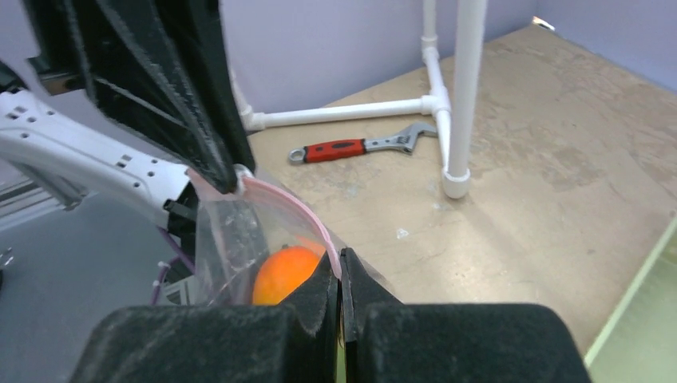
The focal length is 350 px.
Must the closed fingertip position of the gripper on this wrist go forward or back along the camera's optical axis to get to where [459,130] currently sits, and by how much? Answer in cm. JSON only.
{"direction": "forward", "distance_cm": 25.5}

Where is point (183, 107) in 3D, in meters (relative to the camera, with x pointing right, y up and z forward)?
(-0.070, 0.039, 0.150)

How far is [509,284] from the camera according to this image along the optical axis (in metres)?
0.41

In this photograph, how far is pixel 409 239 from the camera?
18.70 inches

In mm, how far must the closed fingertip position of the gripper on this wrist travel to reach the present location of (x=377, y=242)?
338

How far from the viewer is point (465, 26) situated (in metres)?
0.31

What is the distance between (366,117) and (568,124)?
336 mm

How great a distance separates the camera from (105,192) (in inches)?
14.76

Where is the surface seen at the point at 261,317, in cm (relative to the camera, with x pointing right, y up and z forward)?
(-0.8, -1.2, 3.4)

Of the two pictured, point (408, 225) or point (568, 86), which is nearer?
point (408, 225)

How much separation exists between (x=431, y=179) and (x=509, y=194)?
113 millimetres

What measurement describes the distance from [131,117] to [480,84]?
634 millimetres

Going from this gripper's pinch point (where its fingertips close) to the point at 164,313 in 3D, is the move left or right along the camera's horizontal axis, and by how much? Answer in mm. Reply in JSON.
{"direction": "left", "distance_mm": 16}

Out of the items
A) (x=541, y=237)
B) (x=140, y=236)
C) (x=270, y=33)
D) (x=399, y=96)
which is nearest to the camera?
(x=541, y=237)

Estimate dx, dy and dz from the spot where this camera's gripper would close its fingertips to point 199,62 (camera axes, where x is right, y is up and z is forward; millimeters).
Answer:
(-63, 86, 6)

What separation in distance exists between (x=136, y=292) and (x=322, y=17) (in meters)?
0.53

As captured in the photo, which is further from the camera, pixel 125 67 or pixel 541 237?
pixel 541 237

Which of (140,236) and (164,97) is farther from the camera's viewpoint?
(140,236)

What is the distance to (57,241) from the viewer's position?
1.865ft

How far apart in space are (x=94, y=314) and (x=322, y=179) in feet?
1.23

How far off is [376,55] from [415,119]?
17.8cm

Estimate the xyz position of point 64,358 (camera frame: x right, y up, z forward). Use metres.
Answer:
(-0.360, -0.208, 0.440)

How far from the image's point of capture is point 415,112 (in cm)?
62.1

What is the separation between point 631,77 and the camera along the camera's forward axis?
60.8cm

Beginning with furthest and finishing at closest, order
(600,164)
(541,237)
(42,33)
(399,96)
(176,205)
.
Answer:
(399,96) → (600,164) → (541,237) → (176,205) → (42,33)

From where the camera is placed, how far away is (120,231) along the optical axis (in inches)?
22.02

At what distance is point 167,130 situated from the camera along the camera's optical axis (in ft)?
0.57
